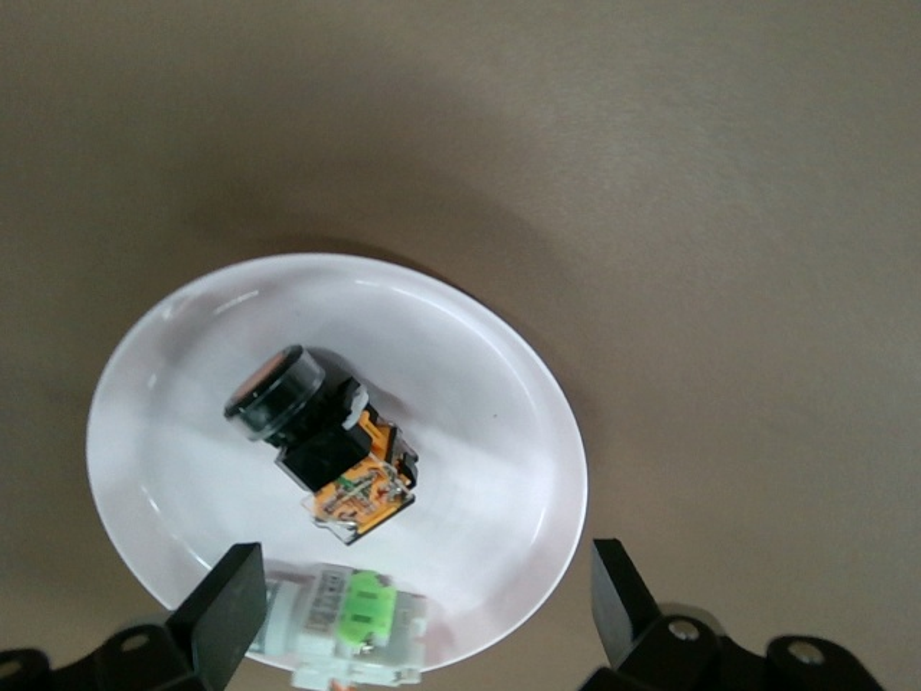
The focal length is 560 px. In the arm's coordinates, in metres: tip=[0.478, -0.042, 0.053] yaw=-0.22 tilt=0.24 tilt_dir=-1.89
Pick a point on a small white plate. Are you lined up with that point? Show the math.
Small white plate: pixel (484, 543)
Spot straight below the gripper: (437, 449)
Error right in the picture ≈ 0.019 m
Error up in the picture ≈ -0.046 m
Picture right, in the arm's axes = (cos(yaw), sin(yaw)) = (cos(-0.22), sin(-0.22)) = (0.976, -0.218)
Picture up, in the arm's axes = (-sin(yaw), cos(yaw)) = (0.218, 0.976)
Move = error right × picture right + error up × picture up = 0.019 × (0.976, -0.218) + (-0.046) × (0.218, 0.976) = (0.009, -0.049) m
New position = tip + move = (0.478, -0.042) + (0.009, -0.049) = (0.487, -0.091) m
Distance to move = √(0.009² + (-0.049)²) = 0.050 m
Lined up (within 0.02 m)? 0.050 ≥ 0.02, so no
